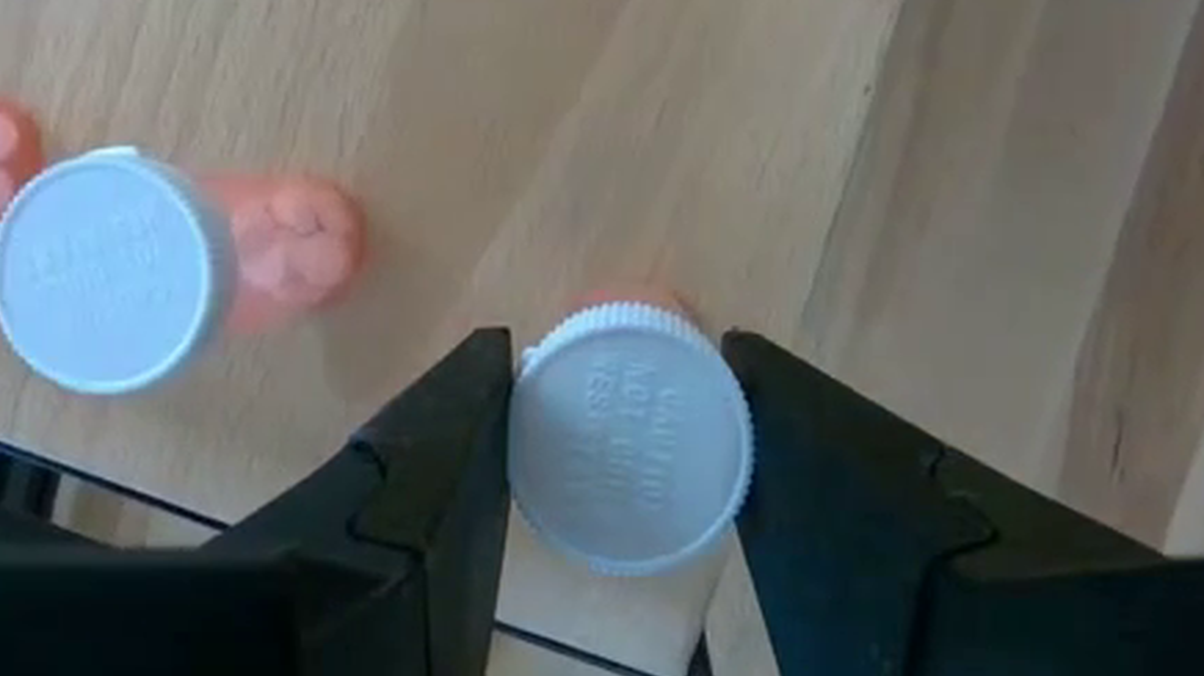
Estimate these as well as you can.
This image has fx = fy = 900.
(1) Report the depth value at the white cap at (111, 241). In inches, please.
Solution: Around 4 in.
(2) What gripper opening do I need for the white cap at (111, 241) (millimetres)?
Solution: Close to 26 mm.
